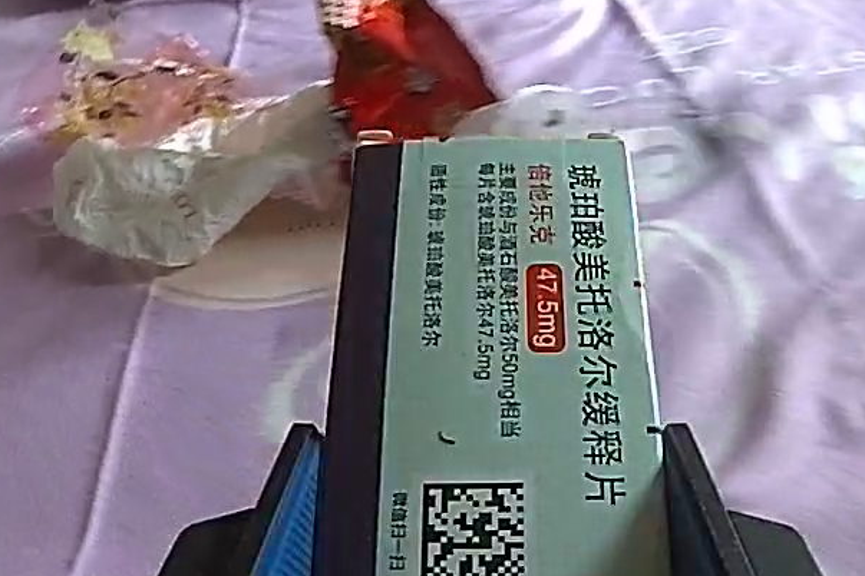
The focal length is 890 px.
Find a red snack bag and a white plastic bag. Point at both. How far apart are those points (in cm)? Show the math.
Red snack bag: at (396, 52), depth: about 31.4 cm
White plastic bag: at (167, 191), depth: about 34.1 cm
Offset across the image: about 10.8 cm
Depth offset = 34.1 - 31.4 = 2.7 cm
Straight-line distance = sqrt(offset across the image^2 + depth offset^2) = sqrt(10.8^2 + 2.7^2) = 11.1 cm
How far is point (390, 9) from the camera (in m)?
0.305
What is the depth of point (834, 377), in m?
0.251
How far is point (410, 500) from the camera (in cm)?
10.8
